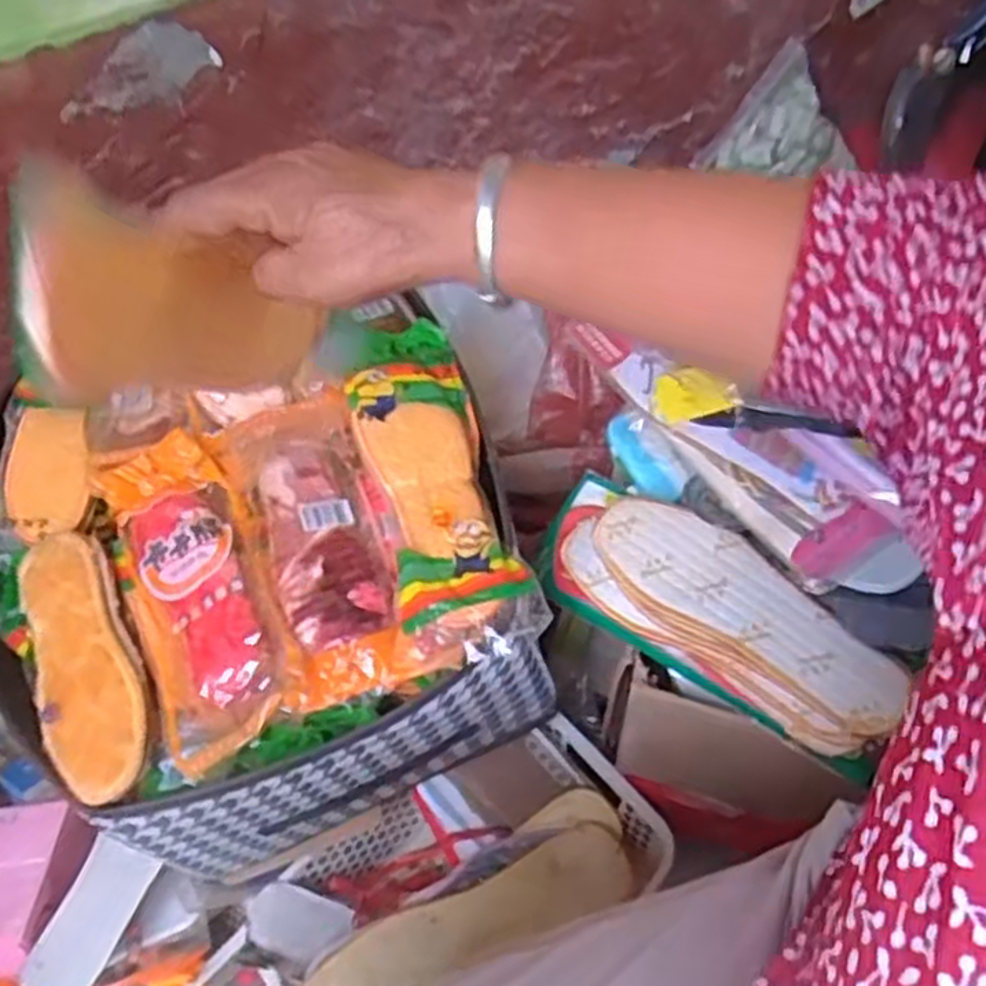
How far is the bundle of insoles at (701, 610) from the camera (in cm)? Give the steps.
Endpoints: (556, 516), (898, 723)
True size ≈ 26.5 cm
Size in pixels = √((898 − 556)² + (723 − 516)²) = 400 px
Focal length ≈ 930 px
Distance from the camera = focal length × true size ÷ size in pixels = 930 × 26.5 ÷ 400 = 61.6 cm
